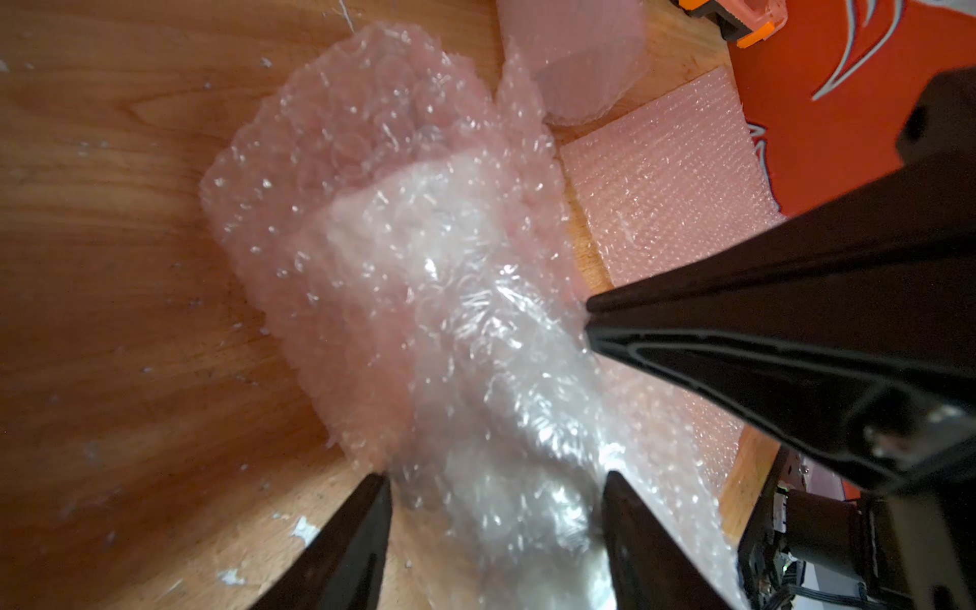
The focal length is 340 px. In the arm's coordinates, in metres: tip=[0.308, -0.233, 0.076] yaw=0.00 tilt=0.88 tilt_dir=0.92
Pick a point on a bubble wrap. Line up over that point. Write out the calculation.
Bubble wrap: at (666, 174)
Where the gripper would land: (408, 448)
Error right in the picture ≈ 0.232 m
Error up in the picture ≈ 0.191 m
Picture right, in the arm's axes = (cos(yaw), sin(yaw)) = (cos(0.00), sin(0.00)) = (1.000, 0.000)
Picture up, in the arm's axes = (-sin(yaw), cos(yaw)) = (0.000, 1.000)
Move = error right × picture right + error up × picture up = 0.232 × (1.000, 0.000) + 0.191 × (0.000, 1.000) = (0.232, 0.191) m
Target = tip + move = (0.308, -0.233) + (0.232, 0.191) = (0.540, -0.042) m
Distance to move = √(0.232² + 0.191²) = 0.301 m
Lined up already (within 0.02 m)? 0.301 ≥ 0.02, so no
